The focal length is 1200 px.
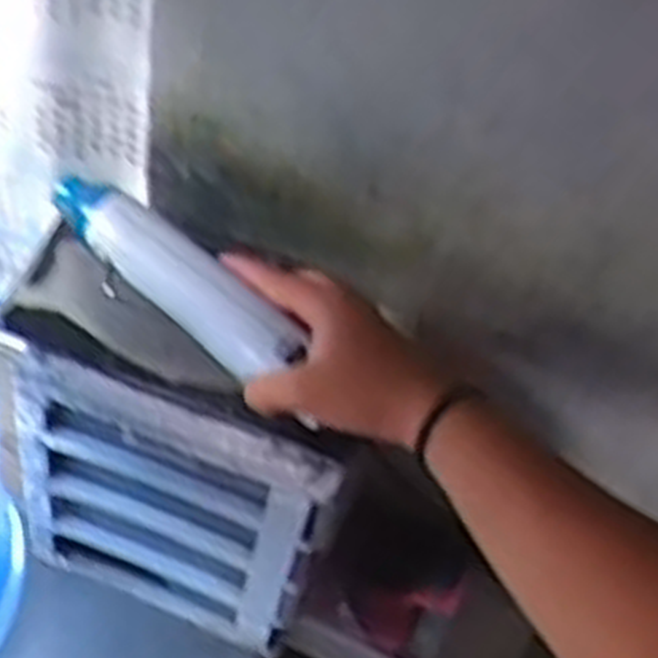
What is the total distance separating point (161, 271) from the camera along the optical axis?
0.73 meters

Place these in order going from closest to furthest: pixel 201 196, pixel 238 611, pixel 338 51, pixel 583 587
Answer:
pixel 583 587
pixel 338 51
pixel 201 196
pixel 238 611

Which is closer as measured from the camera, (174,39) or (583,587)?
(583,587)

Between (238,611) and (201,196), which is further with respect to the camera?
(238,611)

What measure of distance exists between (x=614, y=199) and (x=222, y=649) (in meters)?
0.46

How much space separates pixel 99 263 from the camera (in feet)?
2.55

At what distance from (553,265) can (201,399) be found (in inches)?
8.79

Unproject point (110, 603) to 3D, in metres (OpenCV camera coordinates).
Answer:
(-0.173, 0.217, 0.929)

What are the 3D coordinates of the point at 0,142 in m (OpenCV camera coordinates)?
(-0.243, -0.138, 0.894)

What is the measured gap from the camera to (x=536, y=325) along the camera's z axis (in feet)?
2.58

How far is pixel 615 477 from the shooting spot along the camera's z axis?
89.8 centimetres

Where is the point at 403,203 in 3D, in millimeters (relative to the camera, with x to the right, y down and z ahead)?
(43, -73, 747)

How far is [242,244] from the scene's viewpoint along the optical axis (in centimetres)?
83.0

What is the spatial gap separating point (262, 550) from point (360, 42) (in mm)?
332

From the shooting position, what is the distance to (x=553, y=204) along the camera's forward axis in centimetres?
71.0

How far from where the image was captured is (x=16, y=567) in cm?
91.7

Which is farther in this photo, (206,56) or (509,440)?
(206,56)

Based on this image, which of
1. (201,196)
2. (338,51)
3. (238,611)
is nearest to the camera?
(338,51)

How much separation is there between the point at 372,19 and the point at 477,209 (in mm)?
132

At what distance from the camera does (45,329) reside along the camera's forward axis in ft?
2.49

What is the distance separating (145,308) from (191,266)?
0.05 meters

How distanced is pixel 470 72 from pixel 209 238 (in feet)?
0.80

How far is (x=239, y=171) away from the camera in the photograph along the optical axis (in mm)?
769
